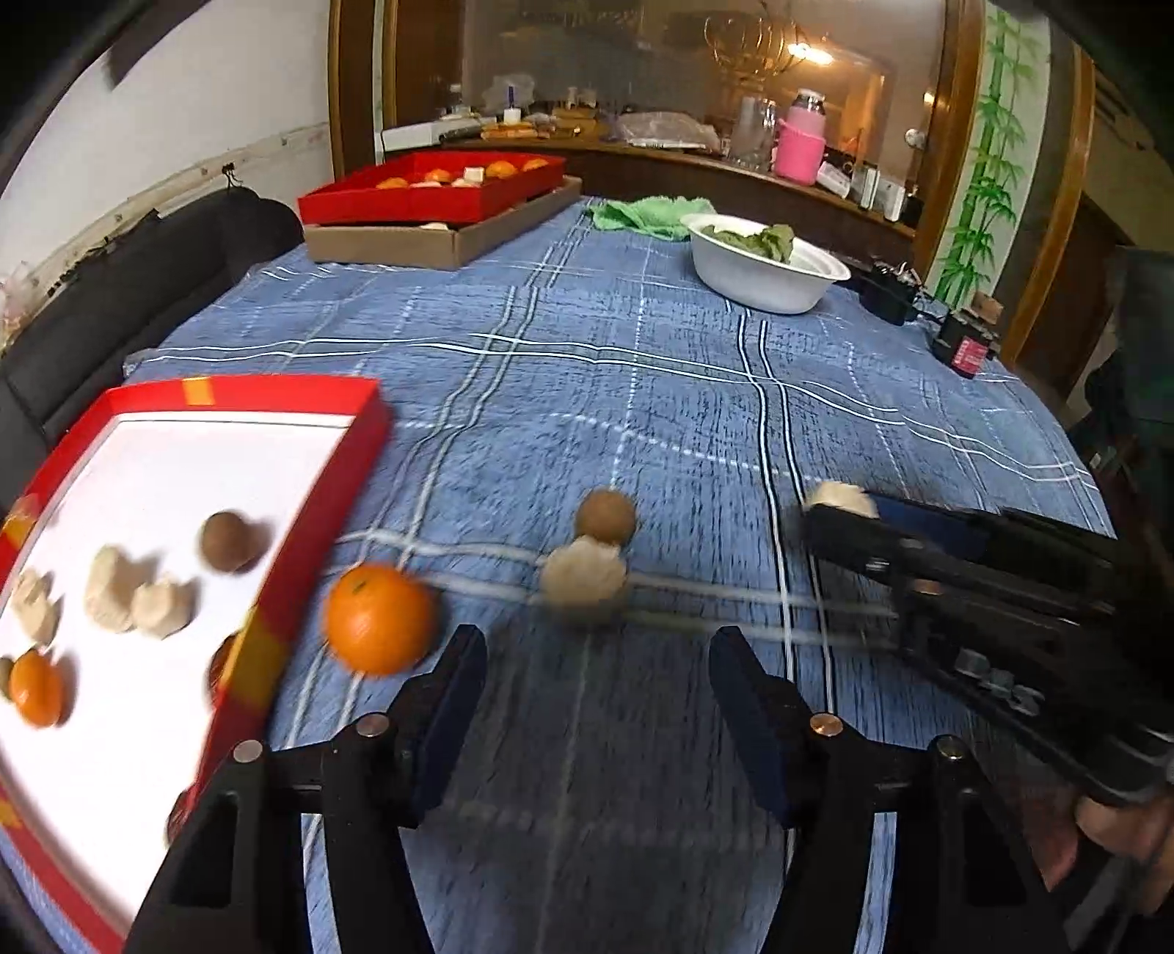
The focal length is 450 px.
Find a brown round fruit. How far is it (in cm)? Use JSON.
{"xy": [604, 514], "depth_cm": 15.0}
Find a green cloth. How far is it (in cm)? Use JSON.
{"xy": [646, 213], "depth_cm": 42.7}
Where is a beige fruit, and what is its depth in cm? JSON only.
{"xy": [582, 579], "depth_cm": 13.6}
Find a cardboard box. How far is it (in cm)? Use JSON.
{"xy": [439, 245], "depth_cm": 31.6}
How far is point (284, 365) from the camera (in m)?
0.233
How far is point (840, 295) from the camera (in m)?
0.387
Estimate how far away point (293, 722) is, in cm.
11.0
